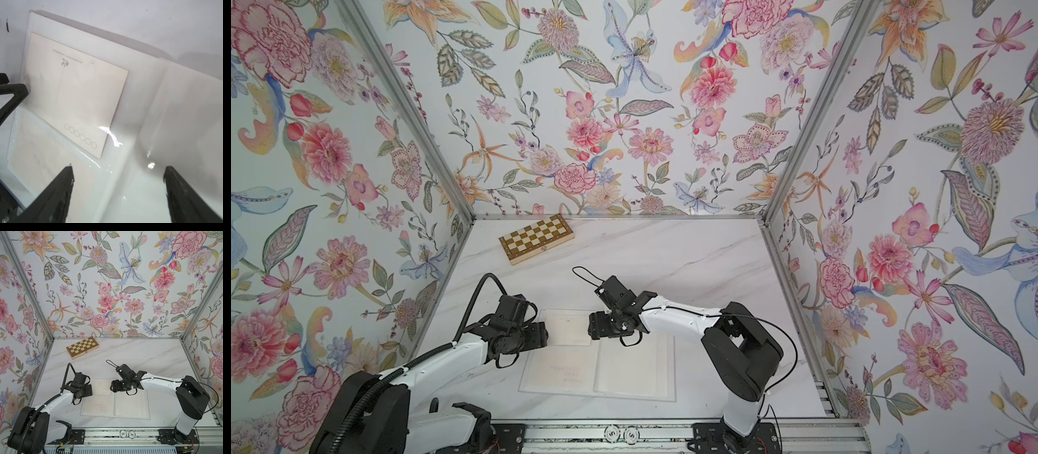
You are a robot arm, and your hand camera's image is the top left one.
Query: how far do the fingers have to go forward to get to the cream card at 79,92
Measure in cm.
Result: 7.4 centimetres more.
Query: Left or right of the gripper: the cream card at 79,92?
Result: I'm going with left.
